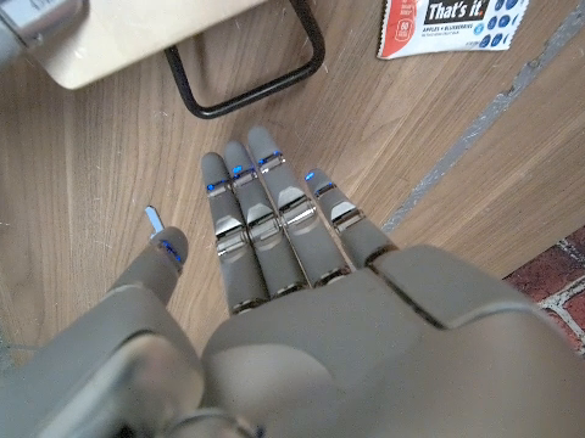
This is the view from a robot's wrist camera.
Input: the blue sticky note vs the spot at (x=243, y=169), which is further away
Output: I don't see the blue sticky note anywhere in the frame.
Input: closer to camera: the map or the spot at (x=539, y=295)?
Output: I'd need a view that shows the map, and this one doesn't.
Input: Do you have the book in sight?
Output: no
